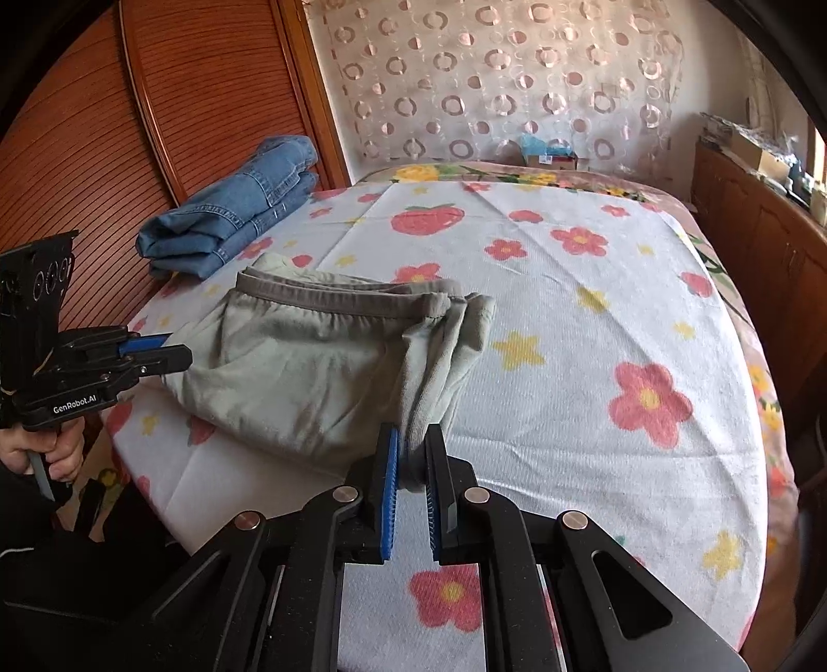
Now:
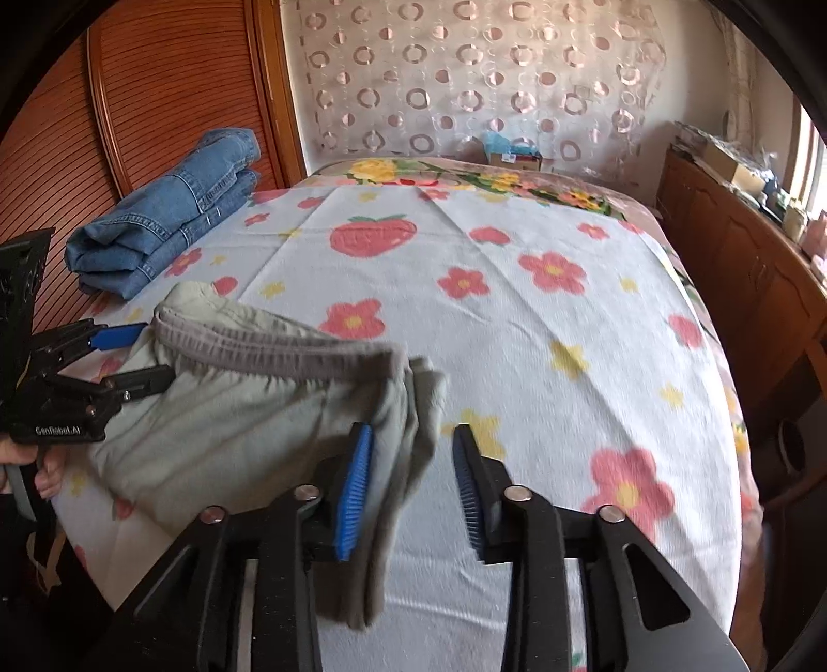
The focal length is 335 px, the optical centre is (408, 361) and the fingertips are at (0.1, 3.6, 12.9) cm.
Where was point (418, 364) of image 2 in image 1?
[471, 296]
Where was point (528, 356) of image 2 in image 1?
[559, 297]
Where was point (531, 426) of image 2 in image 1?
[564, 343]
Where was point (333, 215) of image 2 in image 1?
[391, 206]
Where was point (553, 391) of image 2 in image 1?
[580, 321]
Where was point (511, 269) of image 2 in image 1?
[544, 239]
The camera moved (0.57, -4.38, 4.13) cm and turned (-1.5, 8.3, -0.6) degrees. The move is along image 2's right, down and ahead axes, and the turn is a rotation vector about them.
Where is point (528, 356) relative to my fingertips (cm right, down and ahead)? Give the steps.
In image 1: (559, 297)
Lens distortion: too large to triangulate
Depth: about 17.3 cm
Right of the camera: about 6.5 cm
Down from the camera: about -0.3 cm
Offset = (right, down, depth) - fingertips = (6.5, -0.3, 17.3) - (0.1, 3.6, 12.9) = (6.4, -3.9, 4.4) cm
If I closed now, would that point be between the fingertips? no
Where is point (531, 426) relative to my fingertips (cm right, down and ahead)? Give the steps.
In image 1: (564, 343)
Lens distortion: small
Without the rotation = (564, 343) rotated by (1.5, -8.3, 0.6) degrees = (509, 337)
Disparity in y = 337 - 426 = -89 px
Pixels from centre = 337 - 361 = -24 px
Depth = (focal length * move down - pixels from centre * move ahead) / disparity = (335 * (-4.38) - (-24) * 4.13) / (-89) = (-1467.3 - (-99.12)) / (-89) = -1368.18 / (-89) = 15.4 cm
Right of the camera: about 6.1 cm
Down from the camera: about 3.2 cm
Offset = (right, down, depth) - fingertips = (6.1, 3.2, 15.4) - (0.1, 3.6, 12.9) = (6.0, -0.4, 2.5) cm
If I closed now, would that point be between the fingertips? no
